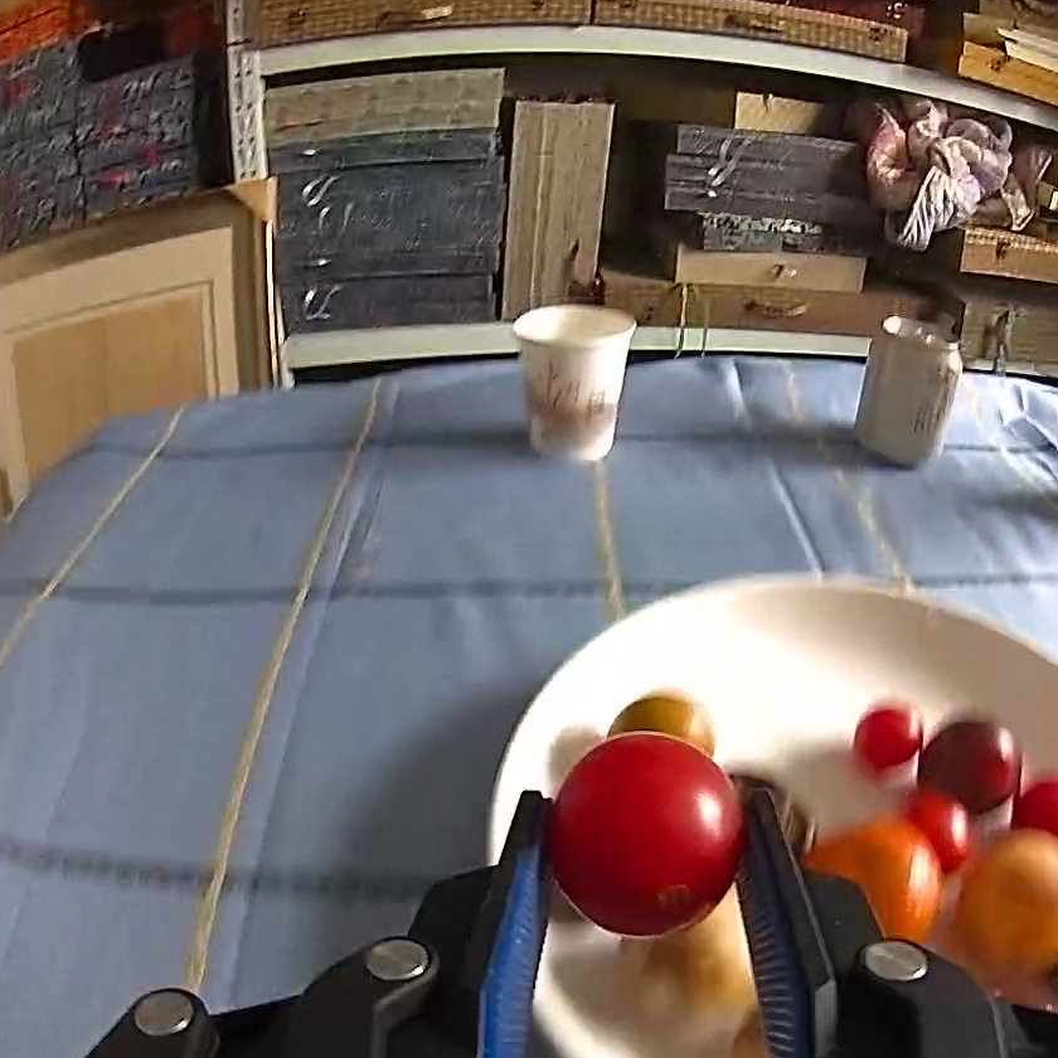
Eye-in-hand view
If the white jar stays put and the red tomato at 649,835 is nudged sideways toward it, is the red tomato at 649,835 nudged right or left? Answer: right
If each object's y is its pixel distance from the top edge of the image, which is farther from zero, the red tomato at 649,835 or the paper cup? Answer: the red tomato
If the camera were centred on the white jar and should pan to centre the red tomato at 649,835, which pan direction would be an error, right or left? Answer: right
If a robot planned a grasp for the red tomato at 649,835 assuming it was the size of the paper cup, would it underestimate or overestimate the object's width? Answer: overestimate
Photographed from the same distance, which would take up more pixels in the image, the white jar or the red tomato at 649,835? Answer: the white jar
